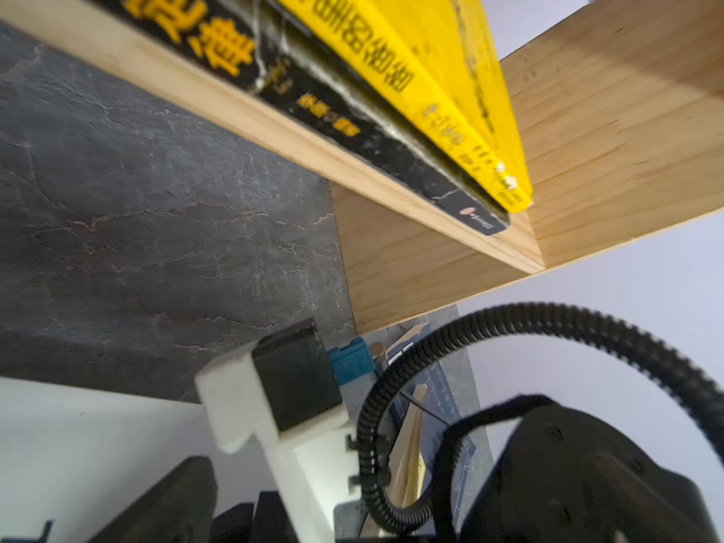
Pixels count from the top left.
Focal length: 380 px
Along the approach direction, how far must the gripper still advance to reach the yellow book located at (386, 0) in centimeters? Number only. 3.0
